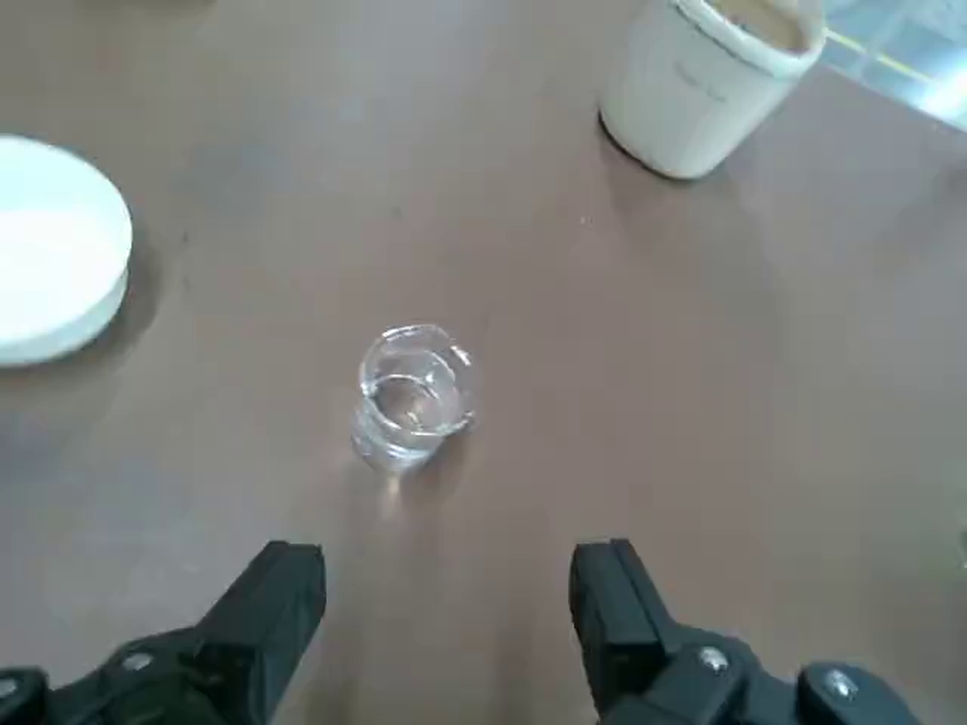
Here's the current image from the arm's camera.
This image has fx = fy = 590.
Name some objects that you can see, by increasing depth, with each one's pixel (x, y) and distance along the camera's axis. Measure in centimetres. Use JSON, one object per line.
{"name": "white round lid", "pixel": [65, 228], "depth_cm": 30.2}
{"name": "clear glass cup", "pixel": [416, 381], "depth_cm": 35.9}
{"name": "white cup", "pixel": [692, 79], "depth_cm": 43.9}

